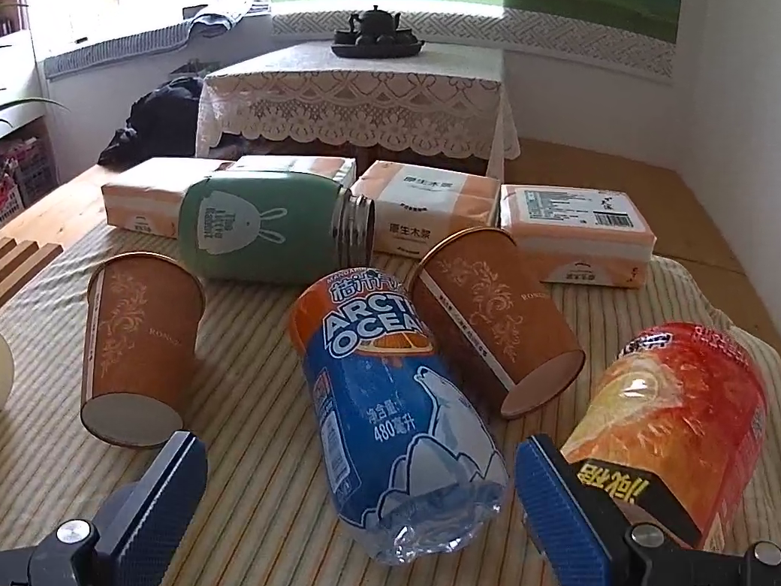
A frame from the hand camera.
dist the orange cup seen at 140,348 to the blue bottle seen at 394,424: 12.4 cm
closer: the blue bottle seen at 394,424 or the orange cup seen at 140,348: the blue bottle
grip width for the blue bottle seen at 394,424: 5.6 cm
